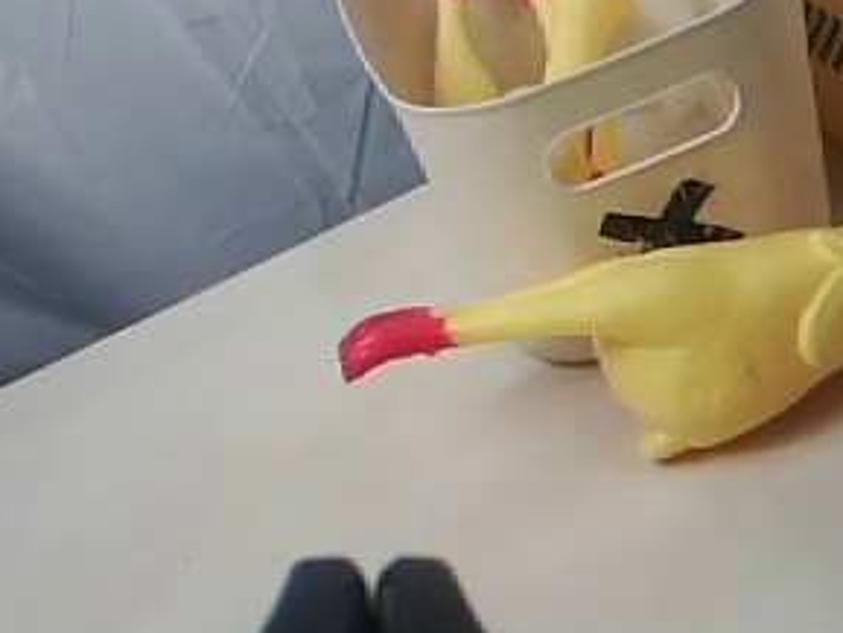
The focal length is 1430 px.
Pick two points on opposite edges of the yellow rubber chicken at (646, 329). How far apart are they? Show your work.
Real size ≈ 8.1 cm
Opposite edges: (630, 258), (676, 454)
Size in pixels = √((676 − 630)² + (454 − 258)²) = 201 px
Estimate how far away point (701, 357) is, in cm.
52.7
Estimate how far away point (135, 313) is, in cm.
105.3
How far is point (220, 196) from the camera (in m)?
0.984
